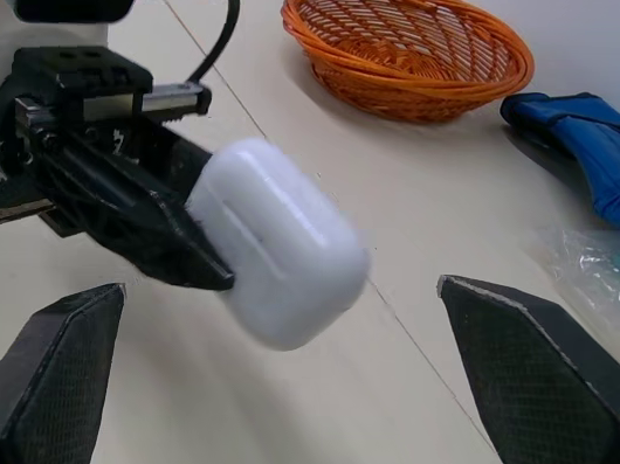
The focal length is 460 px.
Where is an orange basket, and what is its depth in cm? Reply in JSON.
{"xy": [411, 42], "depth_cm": 60.3}
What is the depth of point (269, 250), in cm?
11.8
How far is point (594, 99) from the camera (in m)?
0.497
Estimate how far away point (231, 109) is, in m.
0.463
